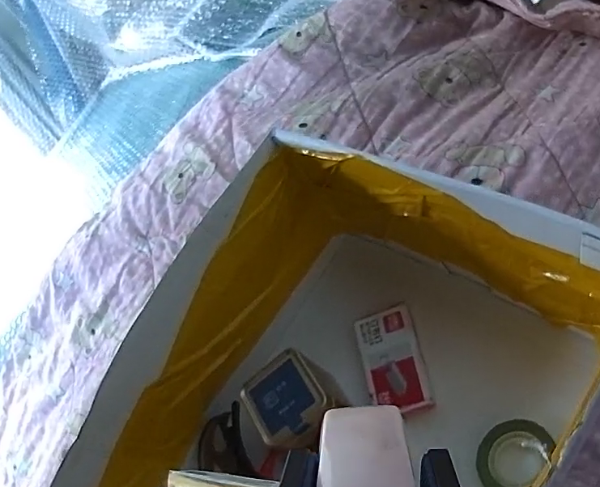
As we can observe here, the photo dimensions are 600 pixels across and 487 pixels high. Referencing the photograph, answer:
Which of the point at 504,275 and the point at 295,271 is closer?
the point at 504,275

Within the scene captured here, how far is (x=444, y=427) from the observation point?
275 mm

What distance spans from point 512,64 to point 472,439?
32.5 centimetres

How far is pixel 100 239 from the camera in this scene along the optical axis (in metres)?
0.517

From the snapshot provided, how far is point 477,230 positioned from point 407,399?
0.110m

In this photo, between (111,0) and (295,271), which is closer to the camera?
(295,271)

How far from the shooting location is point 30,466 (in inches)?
17.51

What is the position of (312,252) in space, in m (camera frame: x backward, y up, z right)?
(-0.368, -0.007, 0.009)

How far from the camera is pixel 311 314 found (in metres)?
0.358

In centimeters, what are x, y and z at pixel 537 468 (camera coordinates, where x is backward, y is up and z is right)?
(-23.5, -12.4, 13.3)

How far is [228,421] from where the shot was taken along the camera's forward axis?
319 mm

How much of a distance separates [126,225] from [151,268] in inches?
2.37

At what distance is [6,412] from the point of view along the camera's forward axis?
511 millimetres

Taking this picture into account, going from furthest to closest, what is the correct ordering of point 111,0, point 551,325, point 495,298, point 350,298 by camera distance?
1. point 111,0
2. point 350,298
3. point 495,298
4. point 551,325

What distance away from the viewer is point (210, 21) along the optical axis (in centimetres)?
62.4

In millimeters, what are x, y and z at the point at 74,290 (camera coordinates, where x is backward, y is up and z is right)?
(-524, -44, -257)

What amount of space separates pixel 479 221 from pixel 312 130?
24.0 centimetres

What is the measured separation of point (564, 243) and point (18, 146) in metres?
1.023

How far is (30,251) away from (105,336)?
0.970ft

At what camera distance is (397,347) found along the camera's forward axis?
302mm

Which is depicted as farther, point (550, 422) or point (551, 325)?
point (551, 325)

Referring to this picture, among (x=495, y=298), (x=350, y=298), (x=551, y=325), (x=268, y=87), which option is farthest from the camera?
(x=268, y=87)

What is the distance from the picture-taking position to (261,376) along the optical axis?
0.977ft
